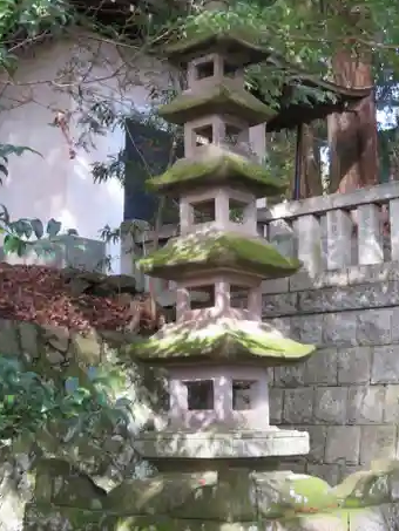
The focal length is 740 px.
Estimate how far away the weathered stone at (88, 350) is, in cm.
651.2
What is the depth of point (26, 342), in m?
6.137
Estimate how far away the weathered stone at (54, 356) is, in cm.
627.3
